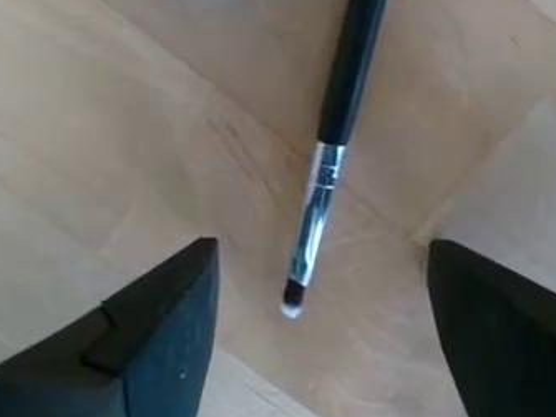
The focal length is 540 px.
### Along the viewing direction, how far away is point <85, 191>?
Close to 11.3cm.

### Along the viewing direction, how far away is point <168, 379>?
Close to 7.4cm.

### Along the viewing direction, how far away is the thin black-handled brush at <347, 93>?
Close to 9.7cm.

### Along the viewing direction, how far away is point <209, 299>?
Close to 9.6cm.

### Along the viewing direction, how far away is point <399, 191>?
Close to 10.5cm.

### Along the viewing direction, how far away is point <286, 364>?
Close to 12.4cm.

